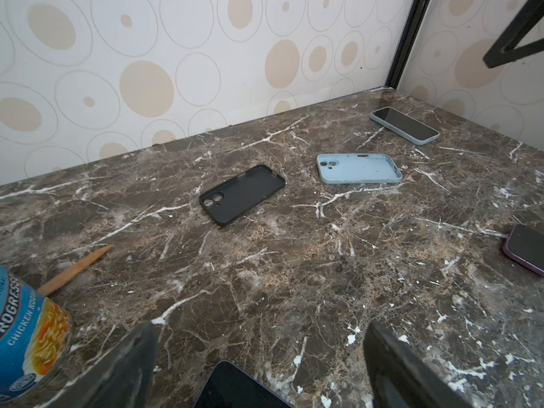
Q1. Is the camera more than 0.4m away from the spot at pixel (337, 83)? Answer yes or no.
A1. yes

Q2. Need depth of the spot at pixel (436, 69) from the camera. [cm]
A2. ~70.1cm

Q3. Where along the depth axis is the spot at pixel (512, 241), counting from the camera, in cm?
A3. ~34.0cm

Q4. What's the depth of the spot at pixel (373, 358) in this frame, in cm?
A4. ~8.9cm

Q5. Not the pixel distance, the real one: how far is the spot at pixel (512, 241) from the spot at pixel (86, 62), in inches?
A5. ~28.9in

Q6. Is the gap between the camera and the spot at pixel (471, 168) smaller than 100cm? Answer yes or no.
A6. yes

